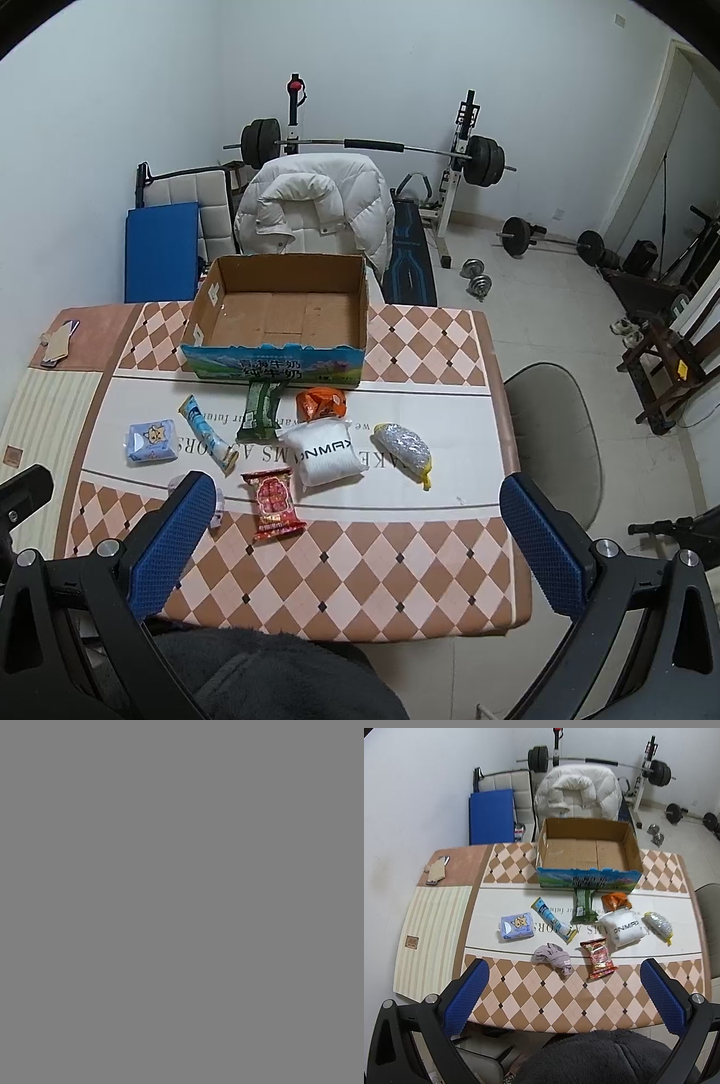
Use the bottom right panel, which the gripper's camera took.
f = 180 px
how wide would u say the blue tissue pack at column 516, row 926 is 7.2 cm.
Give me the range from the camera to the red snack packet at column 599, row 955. 48.9 cm.
